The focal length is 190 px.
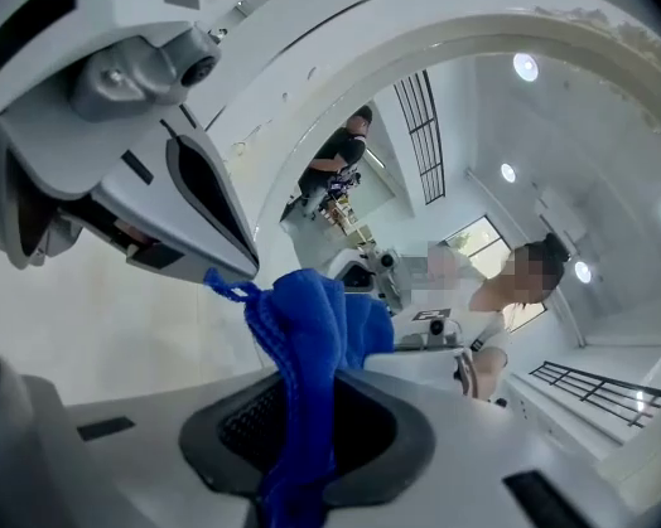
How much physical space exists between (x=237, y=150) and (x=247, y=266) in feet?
0.98

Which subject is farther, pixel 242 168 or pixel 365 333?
pixel 242 168

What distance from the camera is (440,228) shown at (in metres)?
6.05

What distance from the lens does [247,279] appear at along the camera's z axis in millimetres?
113

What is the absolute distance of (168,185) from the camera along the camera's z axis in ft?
0.18

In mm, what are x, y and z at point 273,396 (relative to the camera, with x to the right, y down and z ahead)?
(-26, 61, 75)

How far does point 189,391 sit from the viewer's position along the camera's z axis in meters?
0.06

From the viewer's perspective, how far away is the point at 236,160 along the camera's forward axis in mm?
278

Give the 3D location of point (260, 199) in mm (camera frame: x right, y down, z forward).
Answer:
(-89, -83, 227)

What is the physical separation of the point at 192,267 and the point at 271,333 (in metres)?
0.05

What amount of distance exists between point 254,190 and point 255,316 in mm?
187

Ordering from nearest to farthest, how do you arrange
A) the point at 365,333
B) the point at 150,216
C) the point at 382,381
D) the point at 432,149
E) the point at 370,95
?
1. the point at 150,216
2. the point at 382,381
3. the point at 365,333
4. the point at 370,95
5. the point at 432,149

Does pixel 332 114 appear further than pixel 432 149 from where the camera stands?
No

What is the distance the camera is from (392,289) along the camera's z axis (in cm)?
27.0

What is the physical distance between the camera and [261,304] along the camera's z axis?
94 mm

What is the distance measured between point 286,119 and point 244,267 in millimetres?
229

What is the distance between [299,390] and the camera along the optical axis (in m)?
0.08

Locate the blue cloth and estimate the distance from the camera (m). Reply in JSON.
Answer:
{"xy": [307, 355], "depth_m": 0.082}
